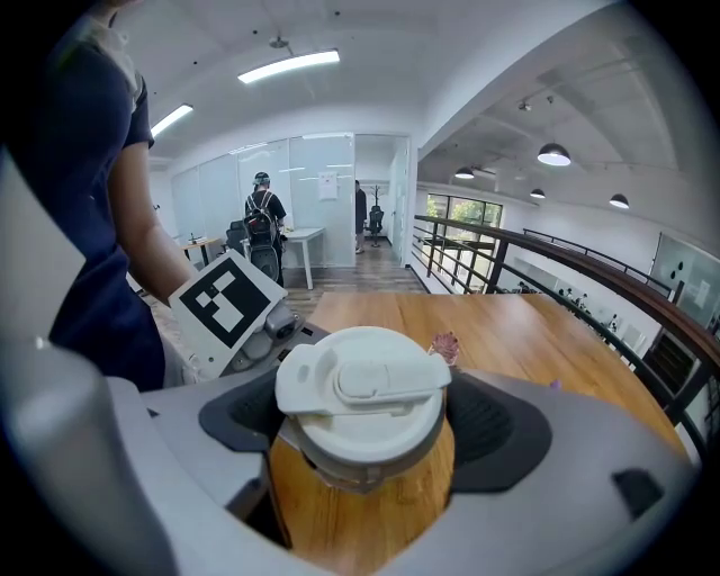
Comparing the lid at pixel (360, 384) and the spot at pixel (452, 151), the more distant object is the spot at pixel (452, 151).
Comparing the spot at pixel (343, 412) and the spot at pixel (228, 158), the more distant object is the spot at pixel (228, 158).
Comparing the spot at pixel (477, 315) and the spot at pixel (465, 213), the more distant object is the spot at pixel (465, 213).
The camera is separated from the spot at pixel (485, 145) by 2.71 m.
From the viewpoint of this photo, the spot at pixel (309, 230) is 2.52 m away.
